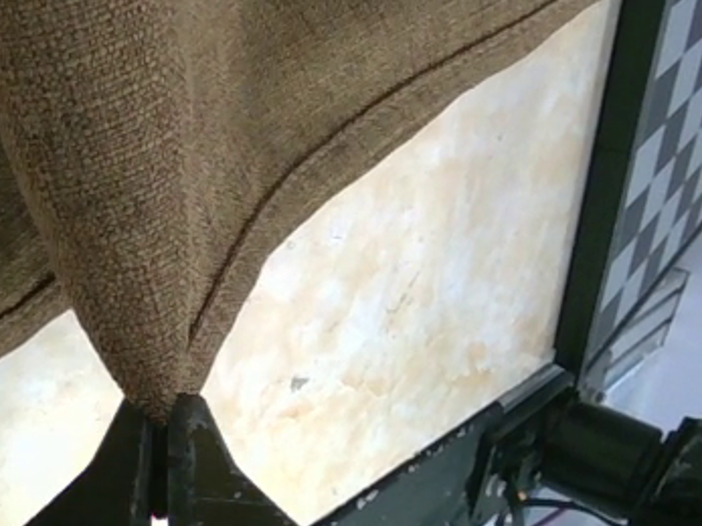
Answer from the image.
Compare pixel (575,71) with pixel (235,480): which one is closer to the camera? pixel (235,480)
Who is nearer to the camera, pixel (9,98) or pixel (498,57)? pixel (9,98)
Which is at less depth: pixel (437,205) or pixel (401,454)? pixel (437,205)
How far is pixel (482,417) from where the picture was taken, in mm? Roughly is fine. about 503 mm
